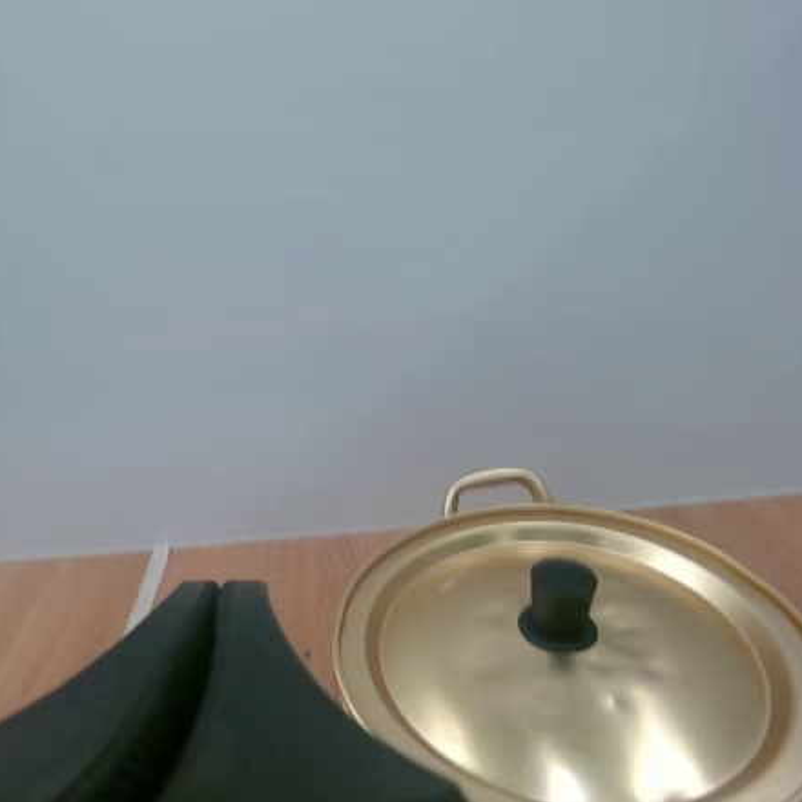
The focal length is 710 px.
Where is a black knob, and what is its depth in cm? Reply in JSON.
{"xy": [558, 606], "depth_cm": 24.7}
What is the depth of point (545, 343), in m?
0.426
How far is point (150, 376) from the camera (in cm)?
44.7
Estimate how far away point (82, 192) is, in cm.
39.8
